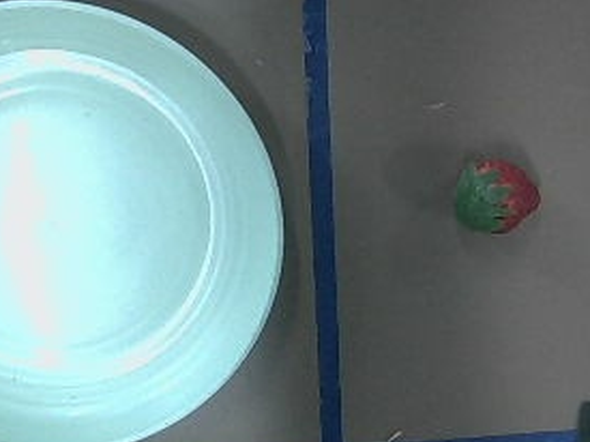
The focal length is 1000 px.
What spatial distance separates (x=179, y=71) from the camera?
0.403 m

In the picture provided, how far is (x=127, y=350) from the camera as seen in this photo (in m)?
0.446

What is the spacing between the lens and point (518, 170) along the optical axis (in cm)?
43.7

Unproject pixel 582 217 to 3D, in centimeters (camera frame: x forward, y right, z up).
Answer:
(45.8, 12.6, 0.2)

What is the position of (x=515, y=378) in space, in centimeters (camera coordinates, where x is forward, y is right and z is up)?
(47.8, 10.1, -7.3)

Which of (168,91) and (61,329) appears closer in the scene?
(168,91)

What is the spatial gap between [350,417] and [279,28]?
0.184 m

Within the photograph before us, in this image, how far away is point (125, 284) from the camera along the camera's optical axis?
439mm

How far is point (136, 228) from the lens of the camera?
1.419 feet

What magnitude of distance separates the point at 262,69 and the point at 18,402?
0.601ft

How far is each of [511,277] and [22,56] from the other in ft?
0.775

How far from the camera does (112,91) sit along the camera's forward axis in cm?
41.3

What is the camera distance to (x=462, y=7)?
426 millimetres

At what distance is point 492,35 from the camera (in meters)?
0.431

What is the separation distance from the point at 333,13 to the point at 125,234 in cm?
13.0

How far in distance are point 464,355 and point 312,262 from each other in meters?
0.084

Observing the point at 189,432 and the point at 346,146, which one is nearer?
the point at 346,146

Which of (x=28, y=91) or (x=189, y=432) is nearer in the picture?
(x=28, y=91)

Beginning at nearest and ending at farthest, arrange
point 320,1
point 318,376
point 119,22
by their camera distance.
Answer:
point 119,22
point 320,1
point 318,376

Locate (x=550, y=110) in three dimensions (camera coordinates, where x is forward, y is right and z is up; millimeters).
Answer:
(443, 109, 48)

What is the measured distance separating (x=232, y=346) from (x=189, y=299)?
0.028m

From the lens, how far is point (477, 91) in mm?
437

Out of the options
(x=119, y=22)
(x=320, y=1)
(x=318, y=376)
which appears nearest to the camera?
(x=119, y=22)
